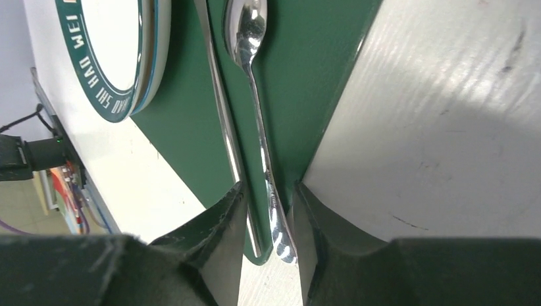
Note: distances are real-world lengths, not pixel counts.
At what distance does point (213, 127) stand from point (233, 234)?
0.388ft

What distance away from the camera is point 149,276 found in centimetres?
3.7

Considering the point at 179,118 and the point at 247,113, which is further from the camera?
the point at 179,118

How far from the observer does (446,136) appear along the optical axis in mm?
96

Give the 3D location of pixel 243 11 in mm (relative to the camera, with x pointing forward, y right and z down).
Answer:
(139, -13, -69)

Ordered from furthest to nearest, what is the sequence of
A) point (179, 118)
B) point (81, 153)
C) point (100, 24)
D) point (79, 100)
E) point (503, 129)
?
point (81, 153) → point (79, 100) → point (100, 24) → point (179, 118) → point (503, 129)

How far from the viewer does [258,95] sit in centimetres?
15.6

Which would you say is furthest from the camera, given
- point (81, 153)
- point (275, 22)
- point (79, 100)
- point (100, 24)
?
point (81, 153)

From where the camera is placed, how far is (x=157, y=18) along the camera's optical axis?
168 mm

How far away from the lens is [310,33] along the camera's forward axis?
124 mm

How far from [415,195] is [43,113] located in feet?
2.719

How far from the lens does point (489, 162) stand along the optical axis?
0.291 ft

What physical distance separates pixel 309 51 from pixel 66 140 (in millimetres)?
642

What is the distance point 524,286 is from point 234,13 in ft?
0.482

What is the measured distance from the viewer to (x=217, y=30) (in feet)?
0.551

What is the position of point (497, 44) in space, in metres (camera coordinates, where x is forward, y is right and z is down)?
(0.081, 0.066, -0.031)

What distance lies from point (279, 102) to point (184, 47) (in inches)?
3.69

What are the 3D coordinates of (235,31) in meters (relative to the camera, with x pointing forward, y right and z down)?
(0.144, -0.018, -0.062)

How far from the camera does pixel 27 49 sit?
732 mm

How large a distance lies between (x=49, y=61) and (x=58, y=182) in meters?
0.463

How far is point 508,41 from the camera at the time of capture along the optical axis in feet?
0.260

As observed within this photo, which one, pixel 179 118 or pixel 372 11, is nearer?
pixel 372 11

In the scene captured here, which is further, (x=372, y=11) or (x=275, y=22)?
(x=275, y=22)
